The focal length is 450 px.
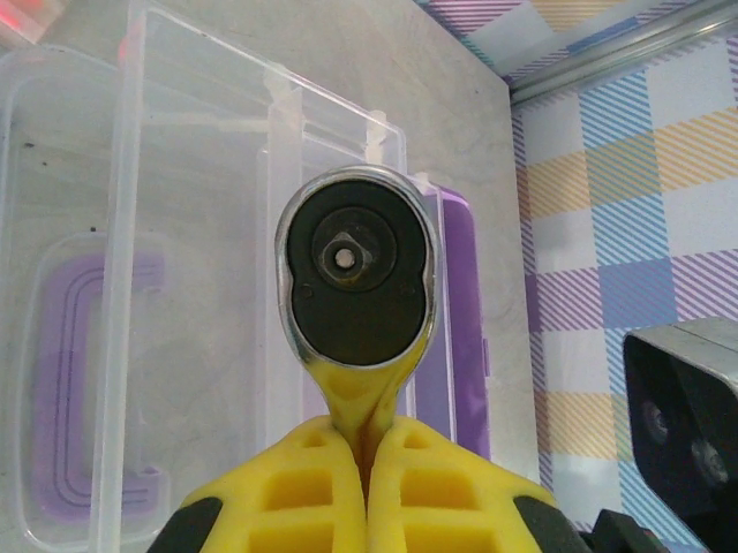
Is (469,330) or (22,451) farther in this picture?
(469,330)

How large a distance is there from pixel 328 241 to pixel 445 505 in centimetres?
4.7

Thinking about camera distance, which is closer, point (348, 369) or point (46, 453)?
point (348, 369)

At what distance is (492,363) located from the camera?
52.7cm

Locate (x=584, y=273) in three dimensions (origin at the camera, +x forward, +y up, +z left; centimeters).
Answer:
(65.0, 0.6, -32.0)

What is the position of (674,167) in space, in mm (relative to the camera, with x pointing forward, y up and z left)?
(587, 145, -409)

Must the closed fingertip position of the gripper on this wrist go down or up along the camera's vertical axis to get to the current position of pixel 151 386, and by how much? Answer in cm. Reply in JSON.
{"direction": "down", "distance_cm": 2.3}

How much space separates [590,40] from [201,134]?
1.937ft

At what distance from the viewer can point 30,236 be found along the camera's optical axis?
0.208 meters

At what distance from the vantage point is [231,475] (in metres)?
0.069

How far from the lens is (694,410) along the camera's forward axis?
105 millimetres

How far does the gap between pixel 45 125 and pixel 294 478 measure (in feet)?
0.761

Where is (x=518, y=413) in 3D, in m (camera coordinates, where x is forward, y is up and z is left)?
(0.561, -0.168, -0.194)

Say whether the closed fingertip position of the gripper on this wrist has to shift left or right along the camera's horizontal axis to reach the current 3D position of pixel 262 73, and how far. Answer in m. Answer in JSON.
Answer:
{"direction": "left", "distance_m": 0.037}

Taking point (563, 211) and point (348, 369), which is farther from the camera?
point (563, 211)

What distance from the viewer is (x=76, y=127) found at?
22.8cm

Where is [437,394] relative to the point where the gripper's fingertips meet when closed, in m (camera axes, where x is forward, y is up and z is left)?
(0.183, -0.036, -0.045)

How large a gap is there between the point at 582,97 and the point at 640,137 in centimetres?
10.8

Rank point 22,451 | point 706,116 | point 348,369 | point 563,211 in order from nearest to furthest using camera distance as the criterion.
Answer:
1. point 348,369
2. point 22,451
3. point 706,116
4. point 563,211

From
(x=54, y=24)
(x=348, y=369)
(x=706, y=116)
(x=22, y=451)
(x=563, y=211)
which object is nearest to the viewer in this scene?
(x=348, y=369)

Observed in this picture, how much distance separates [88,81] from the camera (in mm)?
235

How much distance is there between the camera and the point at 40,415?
0.666 feet

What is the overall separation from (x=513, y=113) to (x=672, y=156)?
240 millimetres

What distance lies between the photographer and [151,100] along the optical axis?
0.853 ft

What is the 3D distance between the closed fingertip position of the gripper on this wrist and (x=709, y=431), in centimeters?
7.8

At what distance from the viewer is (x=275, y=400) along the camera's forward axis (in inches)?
11.69

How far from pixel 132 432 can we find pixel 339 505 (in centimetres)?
21.0
